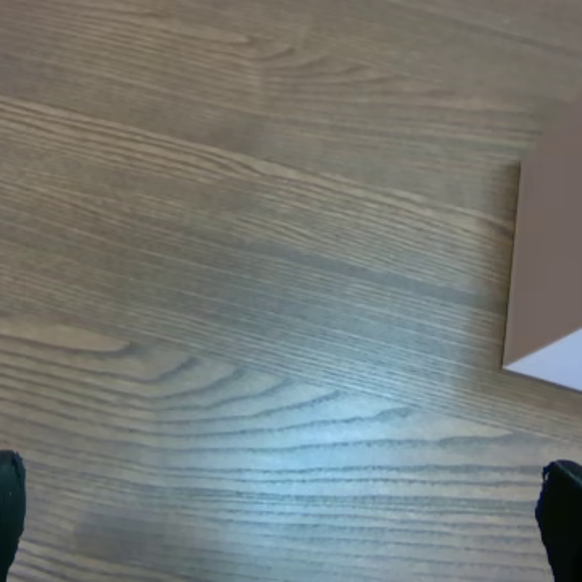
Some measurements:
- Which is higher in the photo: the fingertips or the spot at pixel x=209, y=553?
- the fingertips
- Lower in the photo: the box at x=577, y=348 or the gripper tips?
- the gripper tips
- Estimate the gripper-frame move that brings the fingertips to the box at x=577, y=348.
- right: 6.5 in, down: 3.4 in, forward: 7.1 in
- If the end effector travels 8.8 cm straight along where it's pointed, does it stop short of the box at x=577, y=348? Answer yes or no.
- yes
